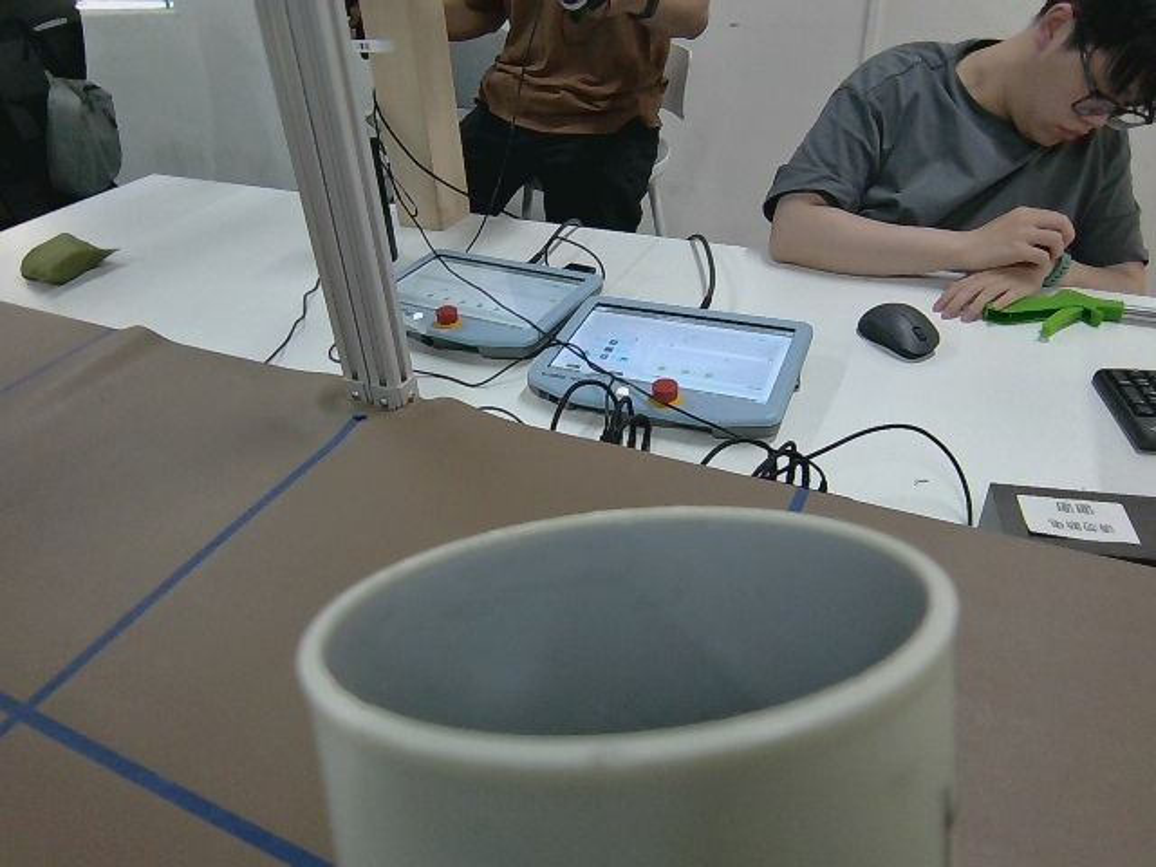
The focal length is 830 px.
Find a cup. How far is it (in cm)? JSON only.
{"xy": [633, 687], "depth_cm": 15.0}
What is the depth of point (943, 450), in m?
0.850
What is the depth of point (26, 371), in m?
0.899
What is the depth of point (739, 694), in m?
0.145
